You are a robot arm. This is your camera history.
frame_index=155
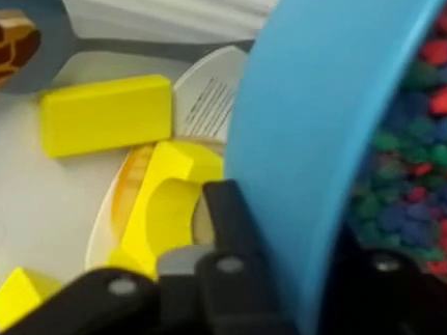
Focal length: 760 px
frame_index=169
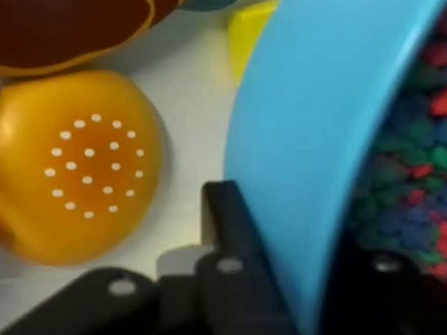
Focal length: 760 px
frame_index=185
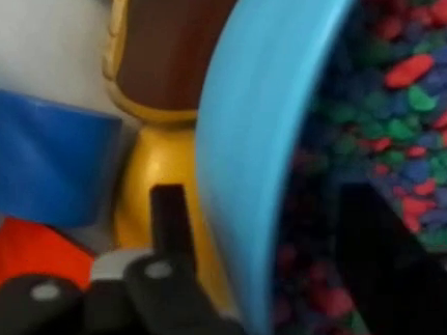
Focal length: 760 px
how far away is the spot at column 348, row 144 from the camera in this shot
195 mm, roughly.
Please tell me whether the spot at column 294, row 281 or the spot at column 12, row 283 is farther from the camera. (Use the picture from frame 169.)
My answer is the spot at column 12, row 283.
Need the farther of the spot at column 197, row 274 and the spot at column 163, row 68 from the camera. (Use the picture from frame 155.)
Farther: the spot at column 163, row 68
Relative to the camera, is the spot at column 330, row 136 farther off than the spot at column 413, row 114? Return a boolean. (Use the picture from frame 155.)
false
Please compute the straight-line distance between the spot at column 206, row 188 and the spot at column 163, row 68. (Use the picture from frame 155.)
Straight line: 210 mm.
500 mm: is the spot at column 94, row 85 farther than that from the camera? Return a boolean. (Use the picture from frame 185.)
false
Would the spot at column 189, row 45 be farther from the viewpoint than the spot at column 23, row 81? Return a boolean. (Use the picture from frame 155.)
true
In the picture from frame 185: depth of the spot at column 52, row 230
192 mm.
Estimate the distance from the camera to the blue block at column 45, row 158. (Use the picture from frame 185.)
Looks like 188 mm.
